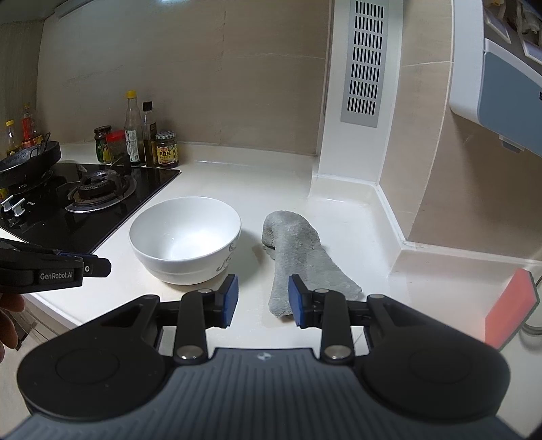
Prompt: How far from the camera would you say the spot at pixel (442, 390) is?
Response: 1.4 inches

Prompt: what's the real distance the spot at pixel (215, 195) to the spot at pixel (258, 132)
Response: 9.4 inches

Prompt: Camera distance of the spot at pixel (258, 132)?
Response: 26.6 inches

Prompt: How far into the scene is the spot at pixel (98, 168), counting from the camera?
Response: 26.7 inches

